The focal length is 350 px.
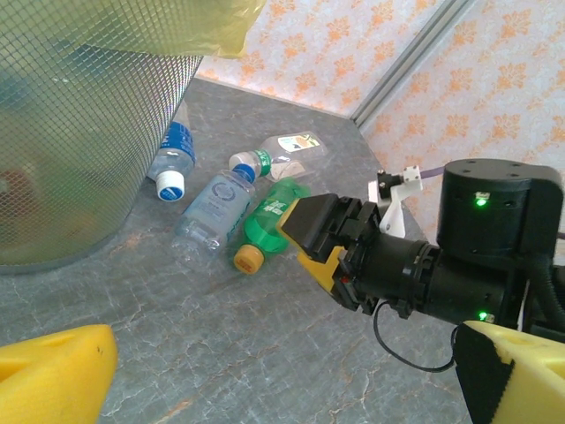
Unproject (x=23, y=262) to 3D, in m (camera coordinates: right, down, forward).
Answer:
(-0.211, 0.041, 0.284)

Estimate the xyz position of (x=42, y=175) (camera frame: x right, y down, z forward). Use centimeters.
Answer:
(-14.6, -2.3, 21.4)

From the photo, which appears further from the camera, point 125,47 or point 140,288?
point 140,288

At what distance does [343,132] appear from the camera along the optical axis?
79.4cm

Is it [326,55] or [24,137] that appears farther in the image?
[326,55]

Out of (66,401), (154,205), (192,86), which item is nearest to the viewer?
(66,401)

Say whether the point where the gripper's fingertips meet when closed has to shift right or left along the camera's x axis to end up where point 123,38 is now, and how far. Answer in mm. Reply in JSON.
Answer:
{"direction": "left", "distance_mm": 72}

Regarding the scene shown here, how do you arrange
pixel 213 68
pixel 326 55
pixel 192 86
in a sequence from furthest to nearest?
1. pixel 326 55
2. pixel 213 68
3. pixel 192 86

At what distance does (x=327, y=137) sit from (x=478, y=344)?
686 mm

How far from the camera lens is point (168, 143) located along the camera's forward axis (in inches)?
15.48

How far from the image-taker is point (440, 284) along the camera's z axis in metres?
0.254

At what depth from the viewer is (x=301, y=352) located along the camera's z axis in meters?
0.388

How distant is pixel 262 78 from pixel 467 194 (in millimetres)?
591

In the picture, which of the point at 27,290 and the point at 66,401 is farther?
the point at 27,290

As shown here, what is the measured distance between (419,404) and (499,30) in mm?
675

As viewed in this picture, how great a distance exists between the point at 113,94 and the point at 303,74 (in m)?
0.629

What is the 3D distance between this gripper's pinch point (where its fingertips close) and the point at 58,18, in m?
0.150

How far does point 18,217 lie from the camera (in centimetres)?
23.7

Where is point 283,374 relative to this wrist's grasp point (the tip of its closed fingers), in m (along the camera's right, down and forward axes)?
(0.005, 0.134, 0.269)

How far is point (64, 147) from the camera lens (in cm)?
20.2

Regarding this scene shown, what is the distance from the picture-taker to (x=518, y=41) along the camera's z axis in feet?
2.069

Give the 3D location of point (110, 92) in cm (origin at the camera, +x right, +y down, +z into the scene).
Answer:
(-8.9, -6.4, 18.3)

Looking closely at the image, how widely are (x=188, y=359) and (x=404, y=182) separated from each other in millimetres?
265

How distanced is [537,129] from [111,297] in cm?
70.7

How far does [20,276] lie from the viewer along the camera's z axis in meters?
0.294

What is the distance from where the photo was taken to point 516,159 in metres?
0.626

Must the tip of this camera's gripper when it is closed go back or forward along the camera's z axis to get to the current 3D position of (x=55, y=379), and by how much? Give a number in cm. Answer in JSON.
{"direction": "back", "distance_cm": 2.1}
